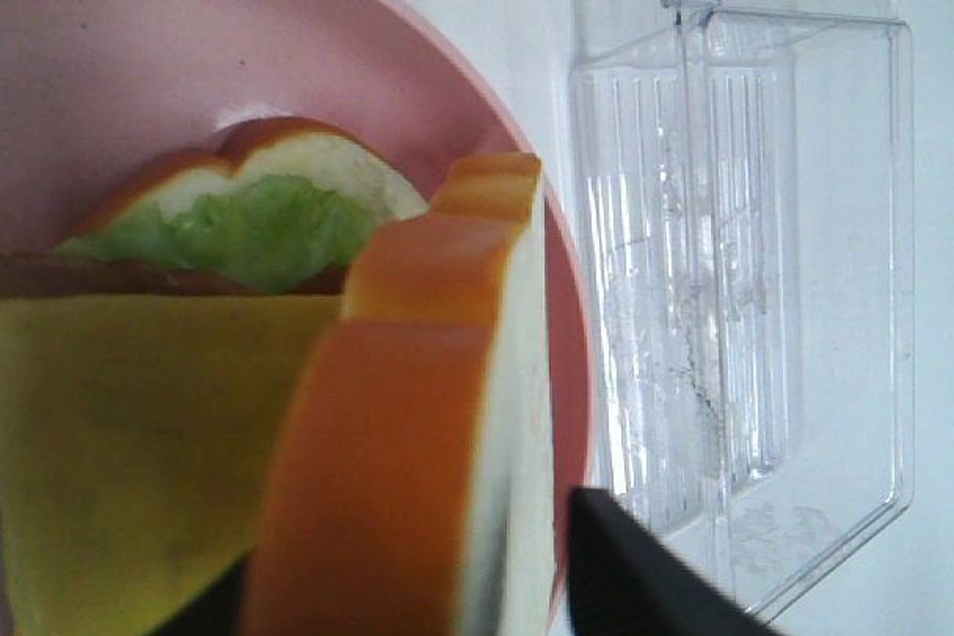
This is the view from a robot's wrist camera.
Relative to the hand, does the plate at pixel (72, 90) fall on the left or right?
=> left
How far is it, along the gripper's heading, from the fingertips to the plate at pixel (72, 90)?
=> 55 millimeters
